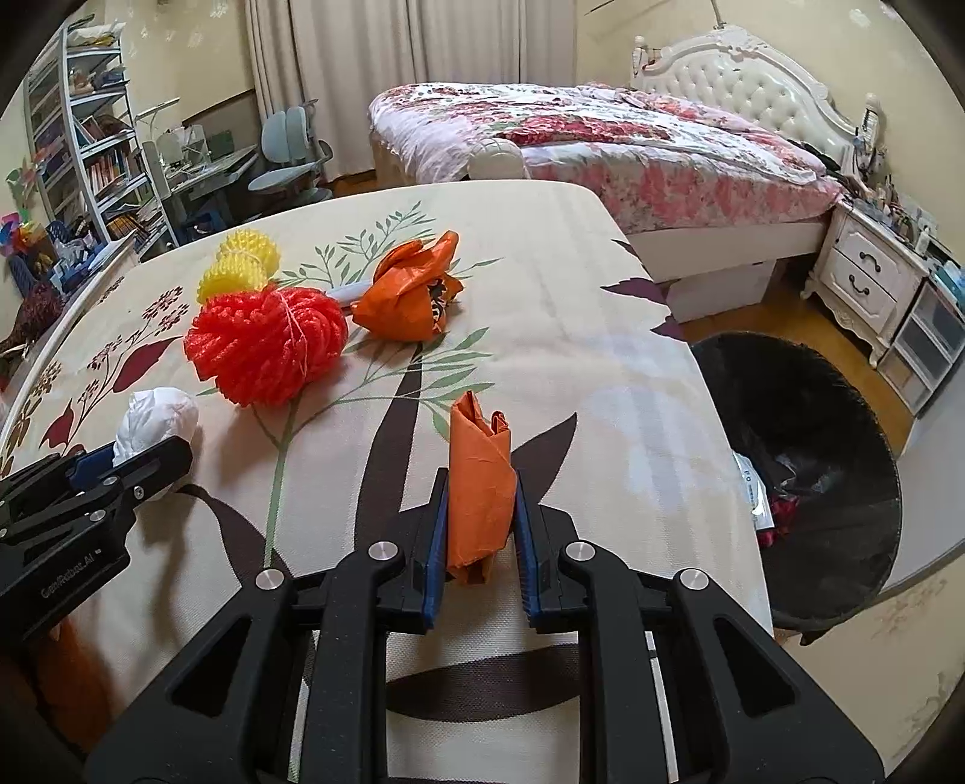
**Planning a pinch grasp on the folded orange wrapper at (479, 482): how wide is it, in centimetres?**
About 1.9 centimetres

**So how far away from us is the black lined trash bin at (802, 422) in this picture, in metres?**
About 0.285 metres

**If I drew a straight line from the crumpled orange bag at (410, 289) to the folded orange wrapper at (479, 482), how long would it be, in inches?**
About 4.3 inches

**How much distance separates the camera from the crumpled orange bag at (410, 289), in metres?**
About 0.173 metres

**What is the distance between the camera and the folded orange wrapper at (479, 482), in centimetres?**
About 10.1 centimetres

